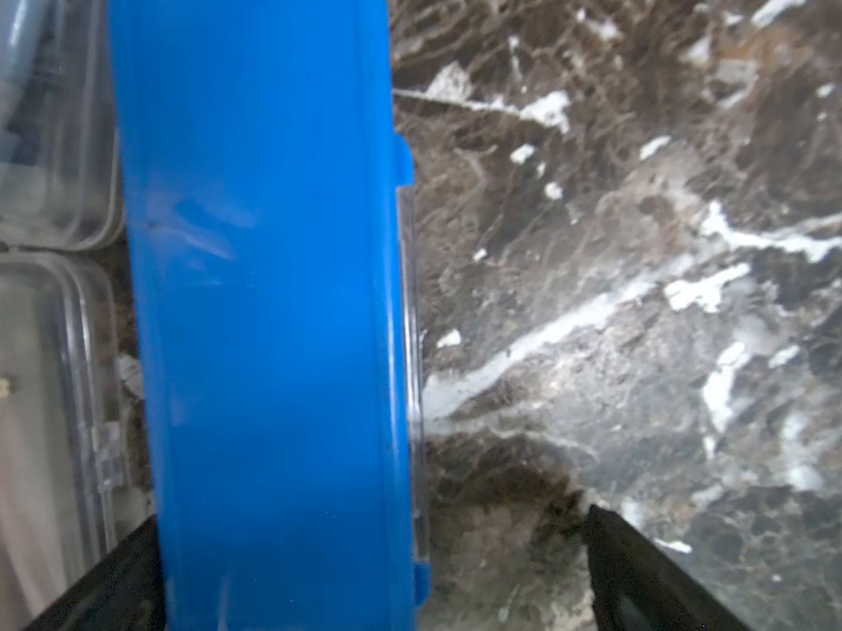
What translation, sideways and vertical only, points the jaws at the blue case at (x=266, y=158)?
A. 20 millimeters to the left; 76 millimeters down
B. 20 millimeters to the left; 76 millimeters up
Answer: B
How deep is the blue case relative to the fingertips, in the gripper's pointing direction in mm?
Answer: 13 millimeters
